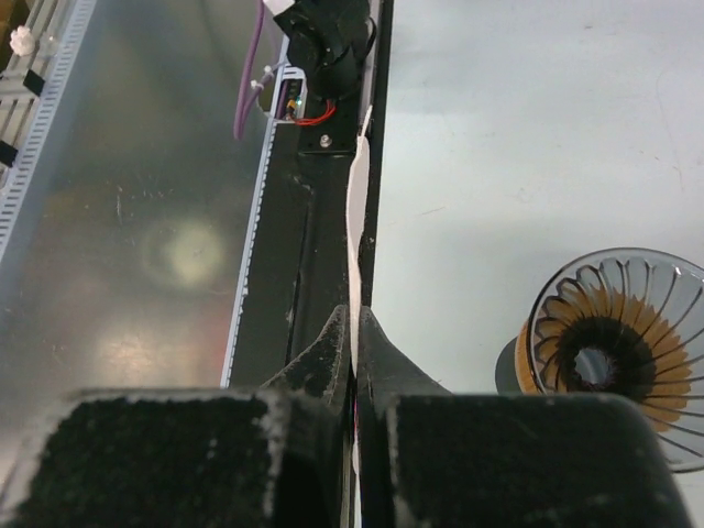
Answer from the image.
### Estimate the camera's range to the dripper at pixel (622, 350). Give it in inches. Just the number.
10.6

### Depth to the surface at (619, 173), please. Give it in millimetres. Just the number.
447

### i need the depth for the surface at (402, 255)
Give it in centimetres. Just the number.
46.0

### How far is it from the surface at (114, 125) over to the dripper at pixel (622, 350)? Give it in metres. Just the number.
0.648

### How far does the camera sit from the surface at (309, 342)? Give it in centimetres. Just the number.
44.4

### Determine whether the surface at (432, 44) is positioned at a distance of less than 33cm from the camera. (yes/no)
No

